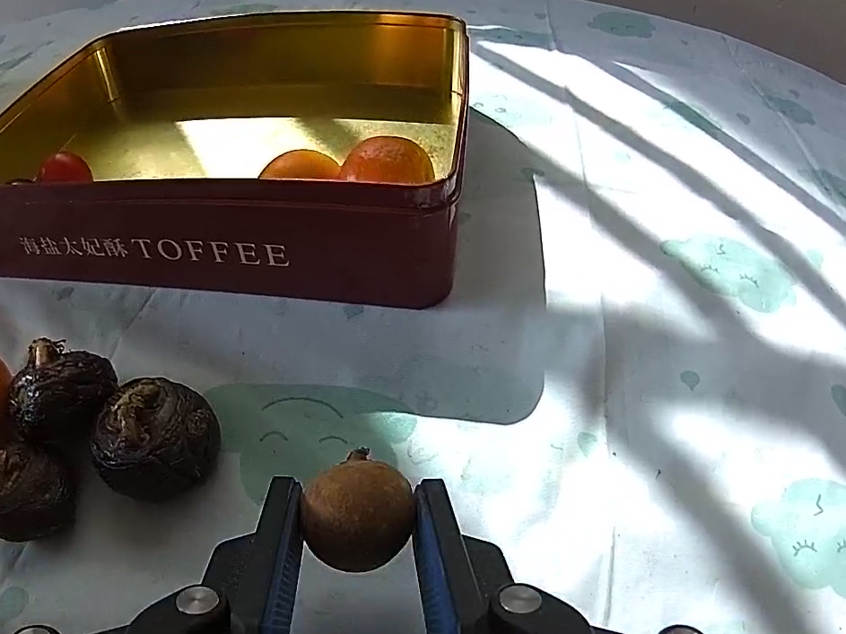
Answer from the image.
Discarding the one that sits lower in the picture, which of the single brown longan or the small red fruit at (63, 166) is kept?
The small red fruit.
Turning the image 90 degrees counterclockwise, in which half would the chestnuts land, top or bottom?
Bottom.
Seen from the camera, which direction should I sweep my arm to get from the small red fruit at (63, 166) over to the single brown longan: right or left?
Right.
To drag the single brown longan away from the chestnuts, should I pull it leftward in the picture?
No.
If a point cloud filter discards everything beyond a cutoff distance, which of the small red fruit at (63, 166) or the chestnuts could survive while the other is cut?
The chestnuts.
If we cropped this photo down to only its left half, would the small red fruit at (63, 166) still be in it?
Yes.
